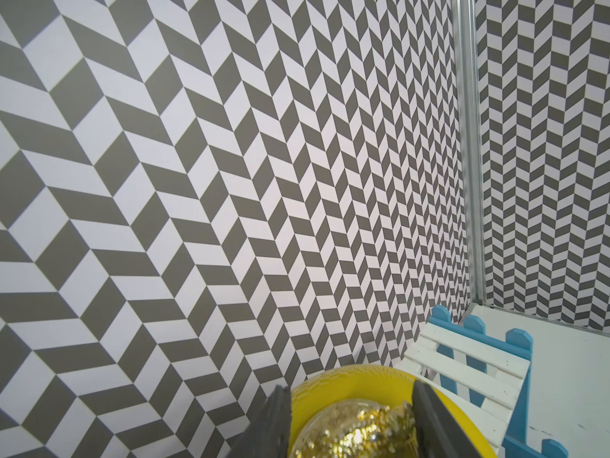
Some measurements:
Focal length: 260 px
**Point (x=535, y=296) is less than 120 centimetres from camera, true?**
yes

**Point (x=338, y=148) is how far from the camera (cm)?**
32.3 centimetres

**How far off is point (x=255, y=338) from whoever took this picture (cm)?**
26.5 centimetres

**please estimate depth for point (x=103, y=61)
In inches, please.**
7.4 inches

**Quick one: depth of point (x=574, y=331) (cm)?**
46.3 centimetres

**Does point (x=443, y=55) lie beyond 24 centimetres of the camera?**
yes

